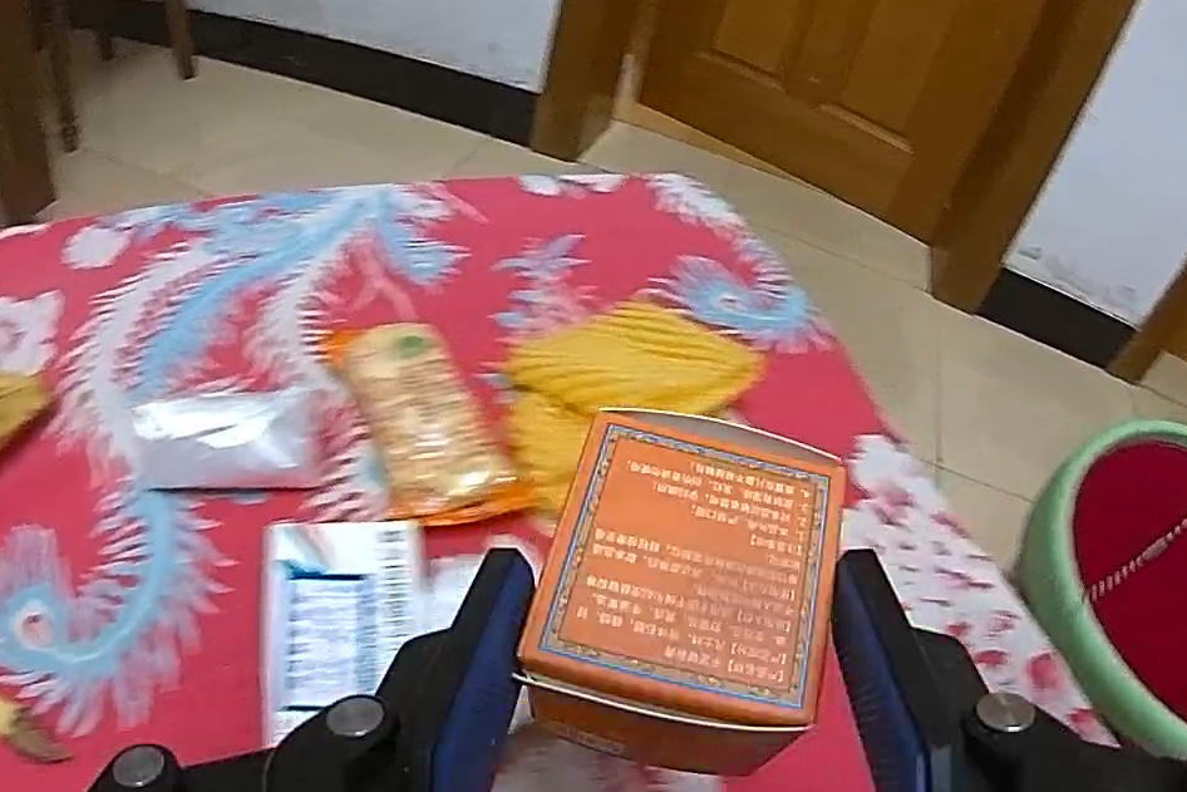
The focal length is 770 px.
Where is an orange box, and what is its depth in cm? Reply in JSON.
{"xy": [680, 613], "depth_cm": 10.6}
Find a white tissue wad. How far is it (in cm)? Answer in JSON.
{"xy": [192, 442], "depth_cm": 22.8}
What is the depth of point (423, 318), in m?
0.338
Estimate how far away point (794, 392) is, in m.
0.368
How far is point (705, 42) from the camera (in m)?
1.648
